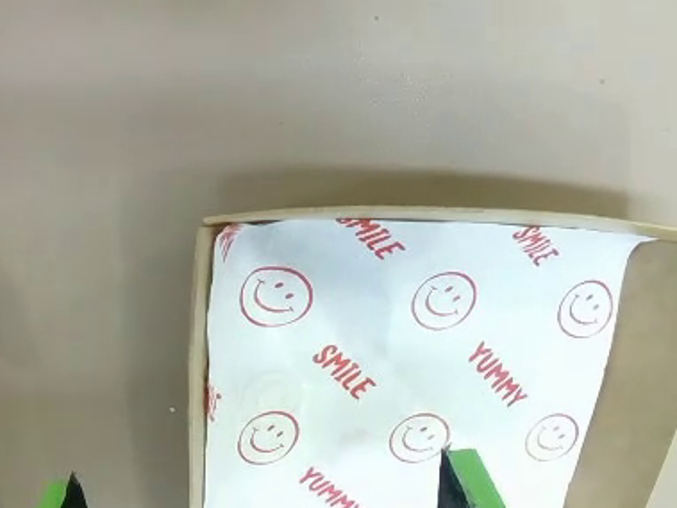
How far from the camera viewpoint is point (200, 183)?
154mm

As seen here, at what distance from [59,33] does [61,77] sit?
0.01 meters

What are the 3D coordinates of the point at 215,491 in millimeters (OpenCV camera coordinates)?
(-36, 71, 183)

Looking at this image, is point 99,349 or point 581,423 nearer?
point 99,349

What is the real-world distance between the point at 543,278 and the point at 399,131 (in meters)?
0.06

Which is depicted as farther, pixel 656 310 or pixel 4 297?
pixel 656 310

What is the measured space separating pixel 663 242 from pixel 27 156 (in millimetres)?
173

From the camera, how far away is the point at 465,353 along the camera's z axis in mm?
181

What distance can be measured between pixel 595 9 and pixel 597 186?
0.05m

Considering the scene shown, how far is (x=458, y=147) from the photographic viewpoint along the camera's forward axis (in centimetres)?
16.3

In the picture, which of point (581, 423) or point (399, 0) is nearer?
point (399, 0)

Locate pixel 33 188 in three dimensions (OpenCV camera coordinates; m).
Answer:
(-0.075, -0.016, 0.147)

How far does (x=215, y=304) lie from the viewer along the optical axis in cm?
16.4

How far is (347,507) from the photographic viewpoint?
19.3 centimetres

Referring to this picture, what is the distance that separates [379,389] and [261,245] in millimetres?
54

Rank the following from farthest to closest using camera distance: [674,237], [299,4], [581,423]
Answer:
[581,423], [674,237], [299,4]

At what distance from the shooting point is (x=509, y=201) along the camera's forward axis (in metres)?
0.17

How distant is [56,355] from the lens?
0.531ft

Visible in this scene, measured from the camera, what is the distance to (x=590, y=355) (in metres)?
0.19

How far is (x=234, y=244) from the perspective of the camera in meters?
0.16

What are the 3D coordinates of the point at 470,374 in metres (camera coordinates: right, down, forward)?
(0.039, 0.035, 0.184)

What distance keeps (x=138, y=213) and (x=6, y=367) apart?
5.9cm

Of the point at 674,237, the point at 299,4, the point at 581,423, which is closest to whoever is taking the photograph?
the point at 299,4
